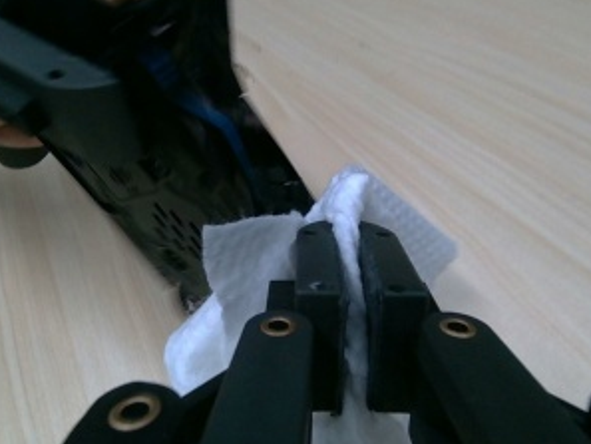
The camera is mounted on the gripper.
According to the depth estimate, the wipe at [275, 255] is 3.9 inches from the camera.
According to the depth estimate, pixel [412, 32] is 12.1 inches from the camera.
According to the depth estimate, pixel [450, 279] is 6.7 inches from the camera.
